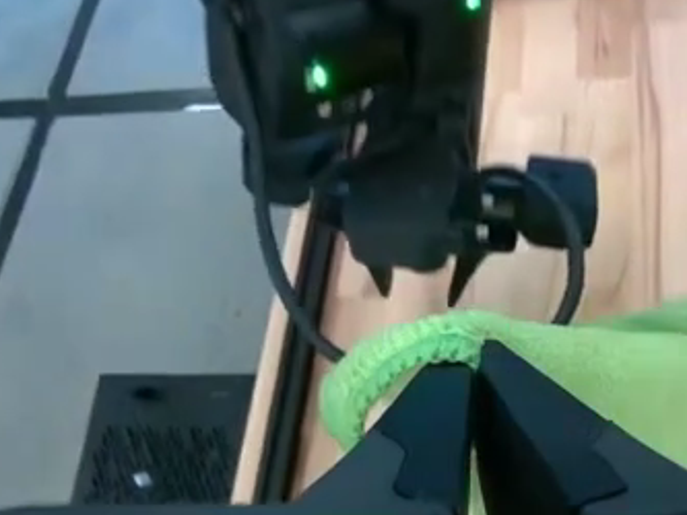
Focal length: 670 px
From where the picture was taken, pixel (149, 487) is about 81.5 cm away.
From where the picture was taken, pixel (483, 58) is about 30.7 cm away.
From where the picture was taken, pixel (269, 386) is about 50.2 cm away.
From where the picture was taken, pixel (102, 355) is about 166.0 cm away.
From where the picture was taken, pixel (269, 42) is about 25.6 cm away.
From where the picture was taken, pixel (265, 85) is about 27.2 cm away.
